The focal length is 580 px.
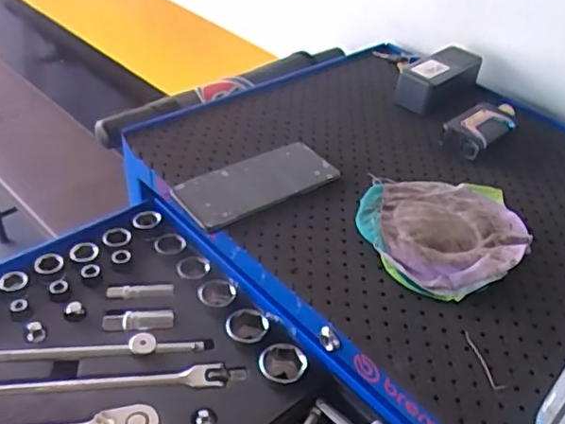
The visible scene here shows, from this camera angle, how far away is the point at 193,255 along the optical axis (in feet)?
2.015

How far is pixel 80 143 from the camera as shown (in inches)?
67.46

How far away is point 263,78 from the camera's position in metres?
0.794

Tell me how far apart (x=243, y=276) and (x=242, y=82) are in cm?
31.2

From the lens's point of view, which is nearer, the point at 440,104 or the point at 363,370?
the point at 363,370

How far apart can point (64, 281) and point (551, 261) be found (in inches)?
18.35

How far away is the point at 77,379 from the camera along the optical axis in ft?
1.655

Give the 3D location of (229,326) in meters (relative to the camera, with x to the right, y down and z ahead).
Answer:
(-0.050, 0.108, 0.544)

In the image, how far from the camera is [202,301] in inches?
22.54

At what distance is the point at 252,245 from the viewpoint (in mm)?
526

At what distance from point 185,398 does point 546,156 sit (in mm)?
472

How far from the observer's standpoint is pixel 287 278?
49.8 cm

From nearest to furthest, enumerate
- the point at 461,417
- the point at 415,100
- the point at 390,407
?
the point at 461,417 → the point at 390,407 → the point at 415,100

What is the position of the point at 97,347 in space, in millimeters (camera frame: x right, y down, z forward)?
(-168, 123, 527)

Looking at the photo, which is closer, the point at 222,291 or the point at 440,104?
the point at 222,291

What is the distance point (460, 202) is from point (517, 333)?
155mm

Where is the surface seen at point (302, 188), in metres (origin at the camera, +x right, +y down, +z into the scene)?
(0.021, -0.023, 0.583)

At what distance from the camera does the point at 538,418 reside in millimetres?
401

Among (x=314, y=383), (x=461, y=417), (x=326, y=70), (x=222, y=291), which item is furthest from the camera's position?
(x=326, y=70)

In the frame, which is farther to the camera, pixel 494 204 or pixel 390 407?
pixel 494 204

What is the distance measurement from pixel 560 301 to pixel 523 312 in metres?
0.040

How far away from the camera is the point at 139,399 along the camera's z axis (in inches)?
19.32

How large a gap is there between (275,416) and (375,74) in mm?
496
